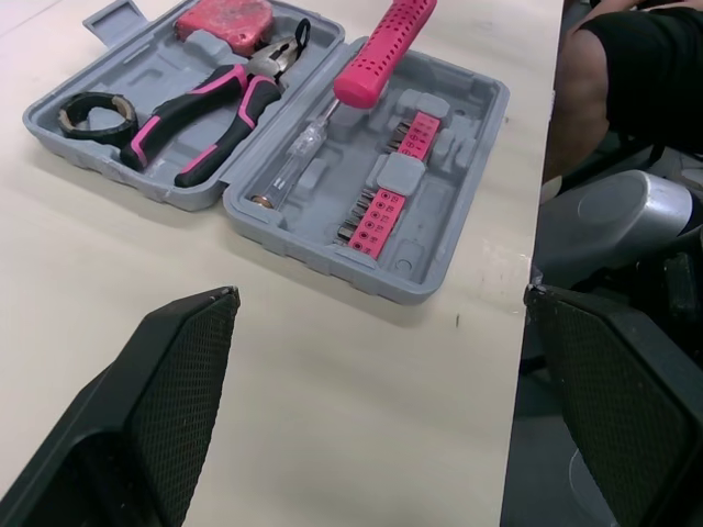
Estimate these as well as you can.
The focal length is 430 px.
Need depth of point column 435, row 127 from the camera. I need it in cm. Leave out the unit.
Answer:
27
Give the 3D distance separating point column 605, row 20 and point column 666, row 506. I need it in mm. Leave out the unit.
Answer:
947
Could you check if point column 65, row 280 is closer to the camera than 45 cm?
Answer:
Yes.
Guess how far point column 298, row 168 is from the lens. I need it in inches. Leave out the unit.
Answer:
10
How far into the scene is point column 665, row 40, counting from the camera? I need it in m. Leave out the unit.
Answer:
0.72
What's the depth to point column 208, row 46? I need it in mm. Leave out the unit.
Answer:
296
